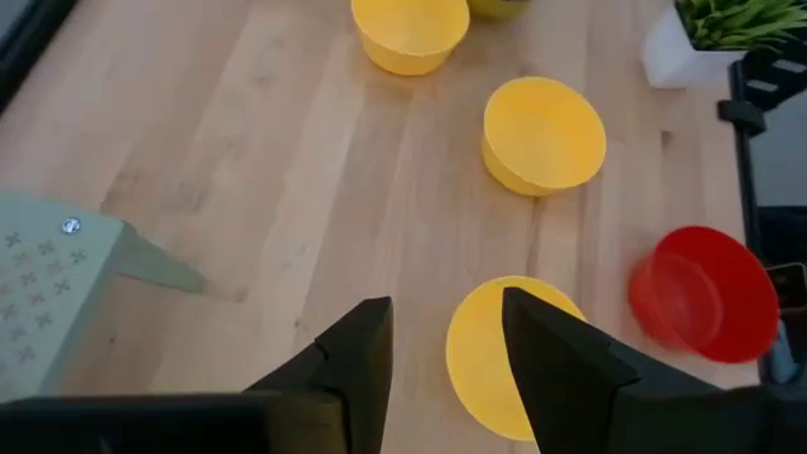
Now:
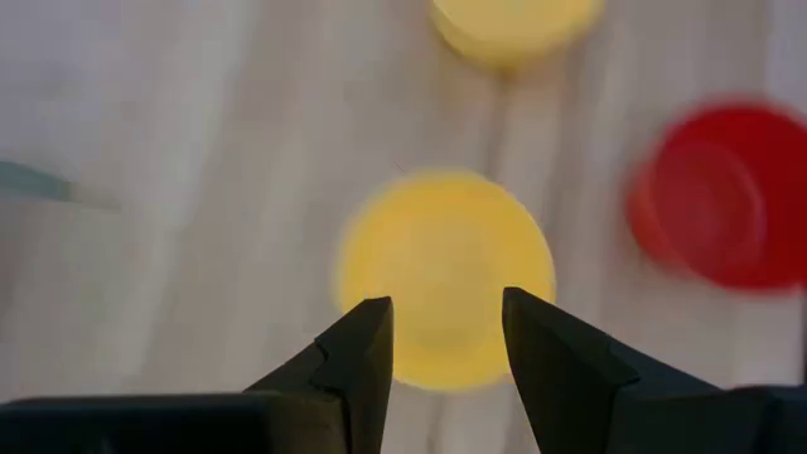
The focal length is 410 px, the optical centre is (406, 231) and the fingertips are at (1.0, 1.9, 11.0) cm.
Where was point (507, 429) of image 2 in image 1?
out of view
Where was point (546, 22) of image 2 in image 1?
[566, 171]
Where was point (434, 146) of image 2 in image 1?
[490, 250]
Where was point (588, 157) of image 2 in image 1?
[599, 260]
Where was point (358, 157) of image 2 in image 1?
[435, 256]
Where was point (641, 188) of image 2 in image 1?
[643, 285]
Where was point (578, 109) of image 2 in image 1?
[588, 227]
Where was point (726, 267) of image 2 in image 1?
[704, 343]
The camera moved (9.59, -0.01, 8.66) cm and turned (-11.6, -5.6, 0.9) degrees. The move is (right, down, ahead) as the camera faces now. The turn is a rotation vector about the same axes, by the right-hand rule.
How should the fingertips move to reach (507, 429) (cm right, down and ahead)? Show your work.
Match in image 1: out of view, so can't triangulate
Depth by eye: about 25.4 cm
Right of the camera = (x - centre x) * depth / focal length = (507 - 406) * 25.4 / 410 = 6.3 cm
Down from the camera = (y - centre y) * depth / focal length = (429 - 231) * 25.4 / 410 = 12.3 cm
From the fingertips = (right, down, depth) - fingertips = (6.3, 12.3, 25.4) - (1.0, 1.9, 11.0) = (5.3, 10.4, 14.4) cm
Would closing now pinch that exact spot? no
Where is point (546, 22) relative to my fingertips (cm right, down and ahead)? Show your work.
Match in image 1: (566, 171)
Lens distortion: small
Corrected for the turn = (566, 171) rotated by (11.6, 5.6, -0.9) degrees = (623, 74)
Parallax in x = 623 - 546 = 77 px
Pixels from centre = 623 - 406 = 217 px
Depth = (focal length * move right - pixels from centre * move ahead) / parallax = (410 * 9.59 - 217 * 8.66) / 77 = (3931.9 - 1879.22) / 77 = 2052.68 / 77 = 26.7 cm
Right of the camera: about 9.2 cm
Down from the camera: about -13.8 cm
From the fingertips = (right, down, depth) - fingertips = (9.2, -13.8, 26.7) - (1.0, 1.9, 11.0) = (8.2, -15.7, 15.7) cm
Would closing now pinch that exact spot? no
